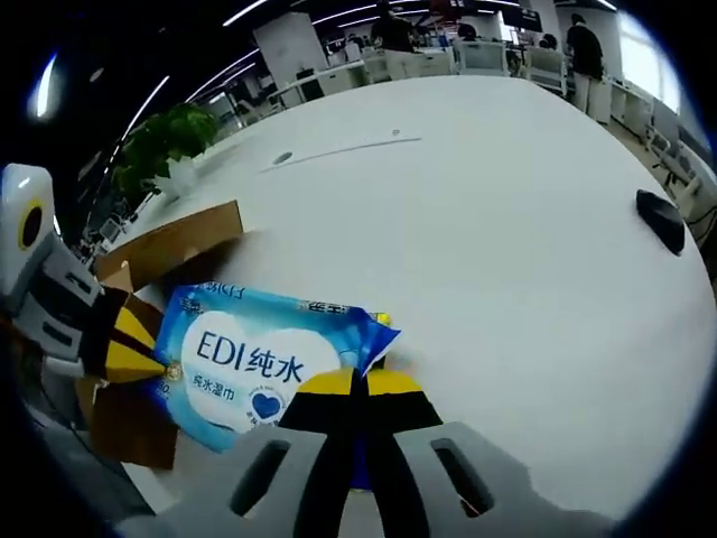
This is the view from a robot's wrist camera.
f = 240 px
[INFO] further back: the white strip at pixel (335,149) or the round white table at pixel (505,258): white strip
[INFO] the round white table at pixel (505,258) ↔ the white strip at pixel (335,149) distance (cm): 30.2
[INFO] measured depth of the brown cardboard shoe box at pixel (168,241) (cm): 15.4
